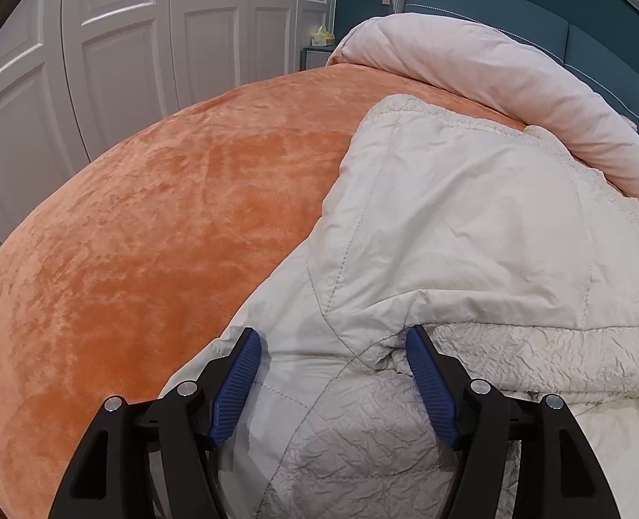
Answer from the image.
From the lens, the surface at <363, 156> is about 14.0 centimeters away.
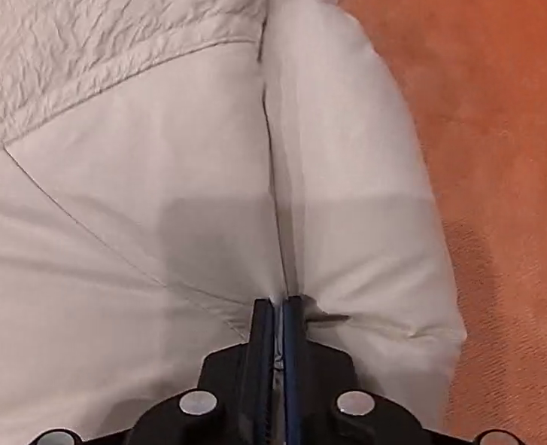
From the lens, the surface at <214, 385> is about 8.7 centimeters away.
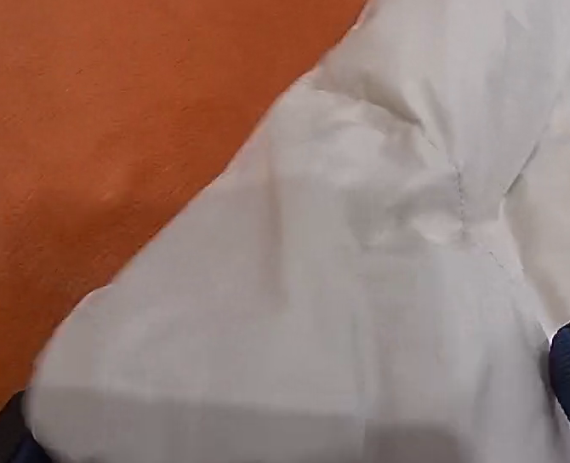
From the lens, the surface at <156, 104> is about 14.3 centimeters away.
